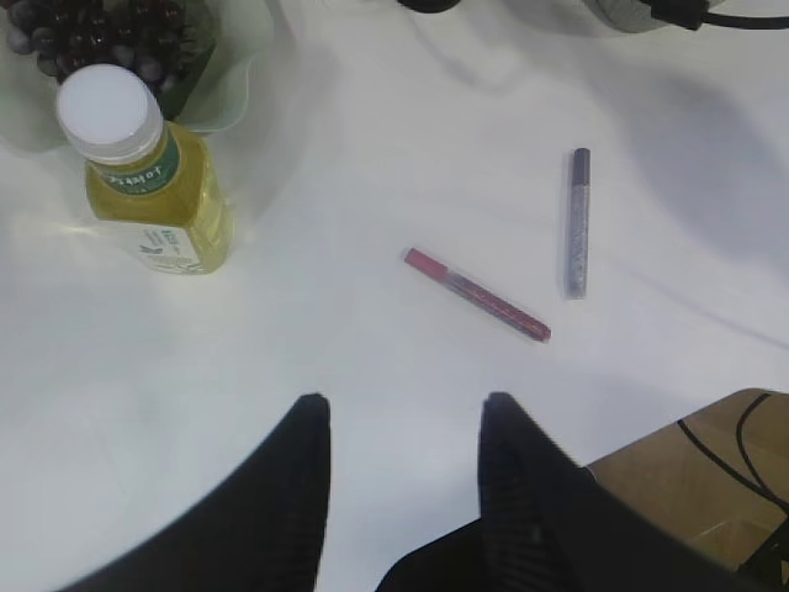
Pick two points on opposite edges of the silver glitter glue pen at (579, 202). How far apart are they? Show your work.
Physical size ≈ 12.9 cm
Opposite edges: (576, 298), (581, 148)
Size in pixels = √((581 − 576)² + (298 − 148)²) = 150 px
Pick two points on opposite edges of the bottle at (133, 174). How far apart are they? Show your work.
Physical size ≈ 6.5 cm
Opposite edges: (88, 192), (206, 148)
Size in pixels = √((206 − 88)² + (192 − 148)²) = 126 px
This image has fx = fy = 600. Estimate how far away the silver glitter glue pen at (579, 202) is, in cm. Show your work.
Distance = focal length × physical size / size in pixels = 600 × 12.9 / 150 = 51.6 cm
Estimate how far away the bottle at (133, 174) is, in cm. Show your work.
Distance = focal length × physical size / size in pixels = 600 × 6.5 / 126 = 31.0 cm
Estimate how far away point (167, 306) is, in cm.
44.7
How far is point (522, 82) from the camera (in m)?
0.536
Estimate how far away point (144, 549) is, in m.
0.069
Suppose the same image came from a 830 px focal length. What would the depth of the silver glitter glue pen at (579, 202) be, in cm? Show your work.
Distance = focal length × physical size / size in pixels = 830 × 12.9 / 150 = 71.4 cm
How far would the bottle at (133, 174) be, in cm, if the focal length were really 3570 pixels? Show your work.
Distance = focal length × physical size / size in pixels = 3570 × 6.5 / 126 = 184.2 cm
